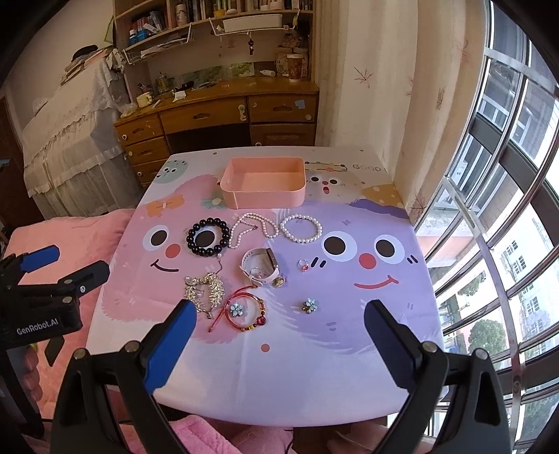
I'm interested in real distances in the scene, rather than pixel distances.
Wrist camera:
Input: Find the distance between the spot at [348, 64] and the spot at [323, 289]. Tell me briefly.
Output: The distance is about 21.9 inches.
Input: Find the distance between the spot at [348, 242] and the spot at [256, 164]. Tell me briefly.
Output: The distance is about 11.1 inches.
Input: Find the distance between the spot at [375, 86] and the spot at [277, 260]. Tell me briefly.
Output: The distance is about 20.0 inches.
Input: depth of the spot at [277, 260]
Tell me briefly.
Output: The camera is 14.3 inches from the spot at [277, 260].
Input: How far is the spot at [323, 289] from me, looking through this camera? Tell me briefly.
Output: The spot at [323, 289] sits about 12.9 inches away.
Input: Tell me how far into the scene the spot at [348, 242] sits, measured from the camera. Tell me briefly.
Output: Maybe 14.9 inches.
